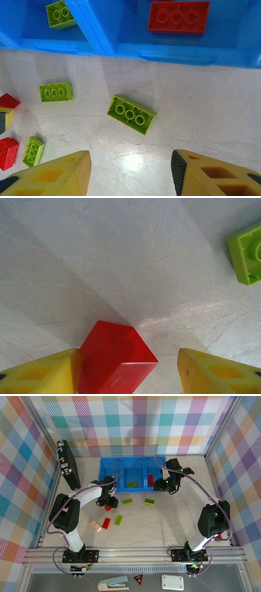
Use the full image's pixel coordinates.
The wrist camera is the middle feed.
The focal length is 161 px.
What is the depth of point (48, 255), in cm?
9.6
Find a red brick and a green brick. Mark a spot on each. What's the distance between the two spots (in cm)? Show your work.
Red brick: pixel (116, 361), depth: about 8.3 cm
Green brick: pixel (246, 255), depth: about 9.3 cm
Offset across the image: about 9.6 cm
Depth offset = 9.3 - 8.3 = 1.0 cm
Total distance = sqrt(offset across the image^2 + depth offset^2) = sqrt(9.6^2 + 1.0^2) = 9.7 cm
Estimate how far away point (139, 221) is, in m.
0.093
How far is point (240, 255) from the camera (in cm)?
9.1
